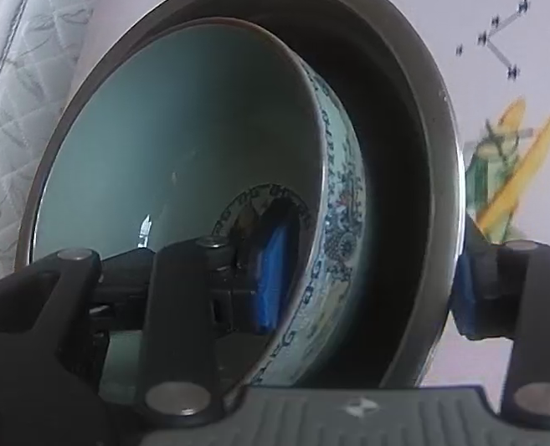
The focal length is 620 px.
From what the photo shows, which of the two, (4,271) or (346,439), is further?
(4,271)

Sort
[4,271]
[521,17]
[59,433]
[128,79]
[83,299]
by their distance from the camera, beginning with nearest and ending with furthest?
[59,433]
[83,299]
[128,79]
[521,17]
[4,271]

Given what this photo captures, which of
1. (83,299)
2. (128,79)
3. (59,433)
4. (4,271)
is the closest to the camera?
(59,433)

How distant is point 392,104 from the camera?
0.133m

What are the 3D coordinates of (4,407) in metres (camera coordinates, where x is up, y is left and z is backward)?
(-0.021, 0.028, -0.060)

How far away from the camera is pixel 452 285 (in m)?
0.109

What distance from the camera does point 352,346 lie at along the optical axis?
13.1cm

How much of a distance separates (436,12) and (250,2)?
0.162 m

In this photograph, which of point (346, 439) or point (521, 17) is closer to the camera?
point (346, 439)

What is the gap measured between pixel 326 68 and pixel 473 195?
5.11 inches

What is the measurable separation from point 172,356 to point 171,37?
11.5 centimetres

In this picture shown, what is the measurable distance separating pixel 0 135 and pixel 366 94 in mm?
660

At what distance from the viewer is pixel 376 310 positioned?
13.0 centimetres

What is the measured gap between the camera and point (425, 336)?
0.366 feet

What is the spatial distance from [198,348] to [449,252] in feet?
0.182

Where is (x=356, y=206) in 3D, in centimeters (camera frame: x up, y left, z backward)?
(0.3, -1.7, -12.8)

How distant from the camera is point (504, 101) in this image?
0.843 ft

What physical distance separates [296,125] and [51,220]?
0.081 m

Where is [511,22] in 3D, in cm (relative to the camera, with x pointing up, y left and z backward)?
(9.1, -10.9, -26.4)

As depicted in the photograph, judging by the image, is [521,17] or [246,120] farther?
[521,17]

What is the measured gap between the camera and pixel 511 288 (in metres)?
0.097

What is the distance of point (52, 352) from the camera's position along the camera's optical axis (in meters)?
0.070

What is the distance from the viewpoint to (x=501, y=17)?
26.8cm
